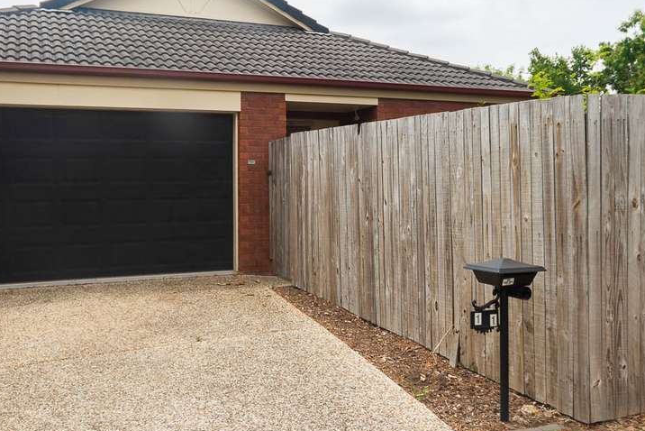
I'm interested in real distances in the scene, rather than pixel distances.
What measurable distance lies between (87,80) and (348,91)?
423cm

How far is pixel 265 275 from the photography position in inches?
393

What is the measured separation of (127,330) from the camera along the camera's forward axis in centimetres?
668

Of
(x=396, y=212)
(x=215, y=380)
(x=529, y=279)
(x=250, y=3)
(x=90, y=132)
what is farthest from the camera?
(x=250, y=3)

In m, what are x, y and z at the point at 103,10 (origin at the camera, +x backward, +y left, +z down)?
(-12.41, 4.49, -4.22)

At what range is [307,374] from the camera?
5249mm

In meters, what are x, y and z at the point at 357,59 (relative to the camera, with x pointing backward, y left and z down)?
(-11.94, -0.67, -3.09)

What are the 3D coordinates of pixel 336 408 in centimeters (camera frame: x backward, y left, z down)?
(-453, -10, 135)

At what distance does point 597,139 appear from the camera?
150 inches

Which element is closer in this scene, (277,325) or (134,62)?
(277,325)

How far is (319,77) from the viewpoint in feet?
33.7

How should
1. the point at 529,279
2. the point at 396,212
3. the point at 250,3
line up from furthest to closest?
1. the point at 250,3
2. the point at 396,212
3. the point at 529,279

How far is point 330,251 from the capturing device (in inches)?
303

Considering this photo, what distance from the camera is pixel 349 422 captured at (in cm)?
429

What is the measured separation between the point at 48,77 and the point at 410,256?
6075 mm

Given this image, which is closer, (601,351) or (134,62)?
(601,351)

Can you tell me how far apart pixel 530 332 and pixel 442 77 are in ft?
26.9

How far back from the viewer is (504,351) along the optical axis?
4156mm

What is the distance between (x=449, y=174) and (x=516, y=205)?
0.94 meters

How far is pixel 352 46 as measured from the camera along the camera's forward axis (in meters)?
13.0

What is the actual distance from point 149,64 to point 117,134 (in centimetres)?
118

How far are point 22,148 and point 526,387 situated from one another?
7.61 metres

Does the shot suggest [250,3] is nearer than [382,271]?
No
